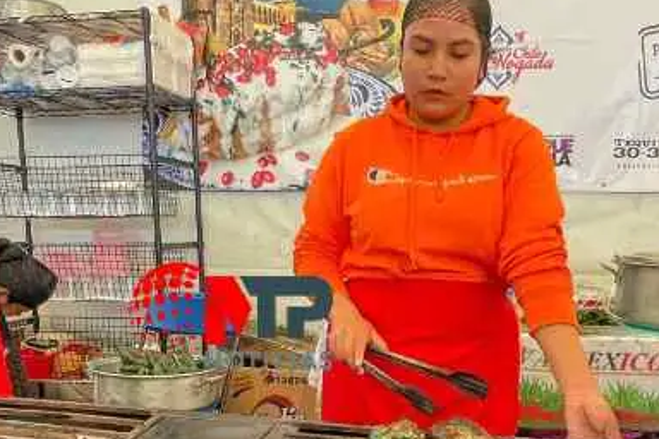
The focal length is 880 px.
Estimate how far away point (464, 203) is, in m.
1.979
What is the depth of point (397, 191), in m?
2.017
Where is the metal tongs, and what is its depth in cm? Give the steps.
Location: (428, 369)
Edges: (364, 366), (486, 393)
Size in pixels = sqrt((486 - 364)^2 + (393 - 366)^2) = 125 px
True size: about 22.7 cm
Depth = focal length * true size / size in pixels = 880 * 22.7 / 125 = 159.8 cm
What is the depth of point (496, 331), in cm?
211.3
